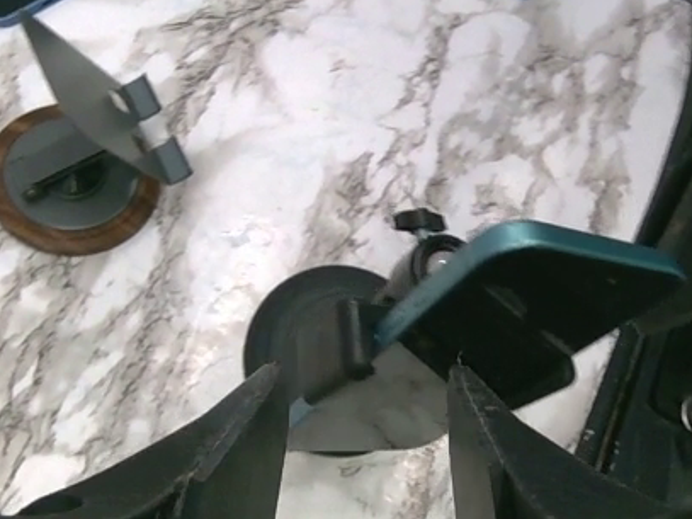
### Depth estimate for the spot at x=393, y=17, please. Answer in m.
About 0.489 m from the camera.

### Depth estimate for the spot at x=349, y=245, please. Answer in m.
About 0.421 m from the camera.

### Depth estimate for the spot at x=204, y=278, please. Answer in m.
About 0.395 m from the camera.

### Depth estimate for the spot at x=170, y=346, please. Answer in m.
About 0.378 m from the camera.

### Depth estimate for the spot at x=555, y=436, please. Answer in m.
About 0.406 m from the camera.

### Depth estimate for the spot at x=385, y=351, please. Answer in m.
About 0.181 m from the camera.

